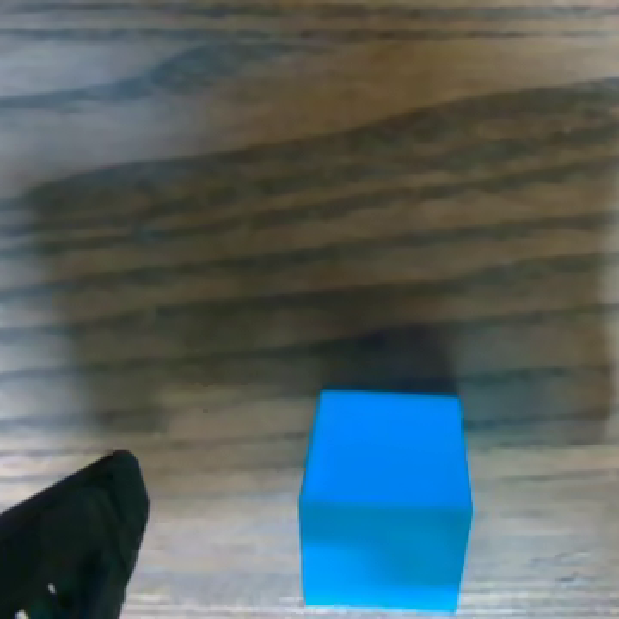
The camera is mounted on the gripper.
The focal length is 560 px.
the blue cube less than 30 millimeters from the end effector fingertips
Answer yes or no.
yes
